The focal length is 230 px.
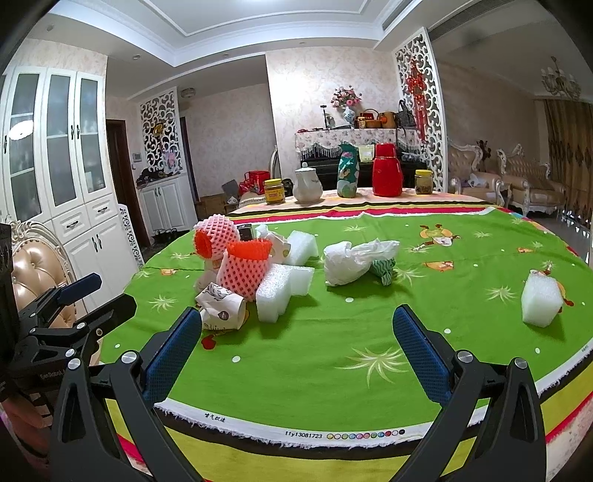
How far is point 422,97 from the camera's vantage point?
1.874m

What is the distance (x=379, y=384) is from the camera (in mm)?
186

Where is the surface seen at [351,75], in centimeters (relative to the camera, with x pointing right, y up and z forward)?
(66.4, 214.5, 226.5)

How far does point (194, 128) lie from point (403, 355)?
433.0cm

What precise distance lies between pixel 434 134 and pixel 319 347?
2540 millimetres

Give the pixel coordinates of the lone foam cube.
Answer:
(542, 300)

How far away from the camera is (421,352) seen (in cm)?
7.8

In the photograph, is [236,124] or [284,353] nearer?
[284,353]

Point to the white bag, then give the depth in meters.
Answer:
[352,260], 0.327 meters

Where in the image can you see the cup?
(222, 312)

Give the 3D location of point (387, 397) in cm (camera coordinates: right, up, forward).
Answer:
(8.5, -14.7, 17.2)

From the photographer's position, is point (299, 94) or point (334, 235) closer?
point (334, 235)

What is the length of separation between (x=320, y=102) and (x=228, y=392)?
2976 millimetres

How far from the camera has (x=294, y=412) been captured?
0.562ft

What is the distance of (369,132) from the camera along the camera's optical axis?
229.7 cm

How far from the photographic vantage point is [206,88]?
9.735 ft

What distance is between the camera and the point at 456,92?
88.41 inches

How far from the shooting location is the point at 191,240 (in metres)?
0.519

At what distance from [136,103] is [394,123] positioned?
4.010 m

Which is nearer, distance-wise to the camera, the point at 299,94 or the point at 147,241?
the point at 299,94
